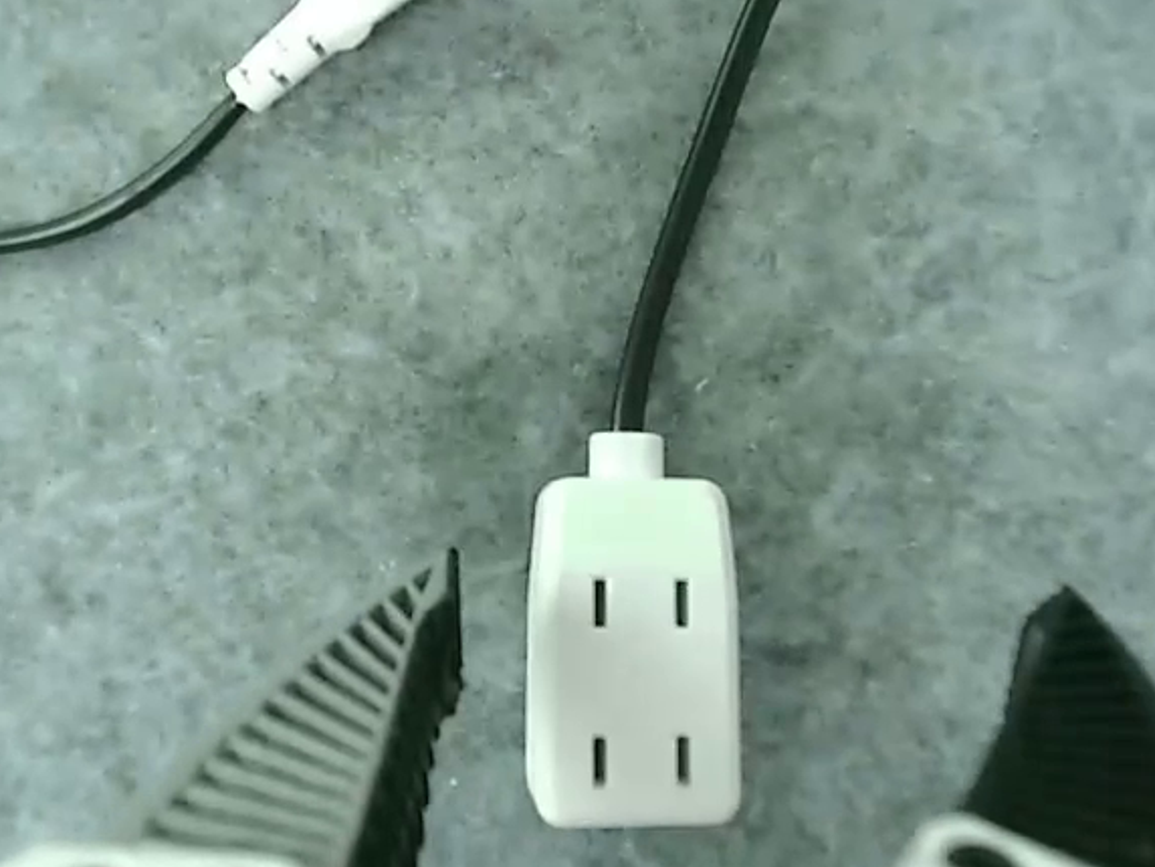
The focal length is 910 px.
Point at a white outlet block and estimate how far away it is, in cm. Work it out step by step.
Position in the image: (631, 649)
Edge pixels: (633, 433), (633, 827)
Apparent size = 827 − 433 = 394 px
Physical size ≈ 5.2 cm
Distance from the camera = focal length × physical size ÷ apparent size = 910 × 5.2 ÷ 394 = 12.0 cm
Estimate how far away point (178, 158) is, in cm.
14.5
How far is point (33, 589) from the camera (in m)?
0.150
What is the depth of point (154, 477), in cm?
14.9
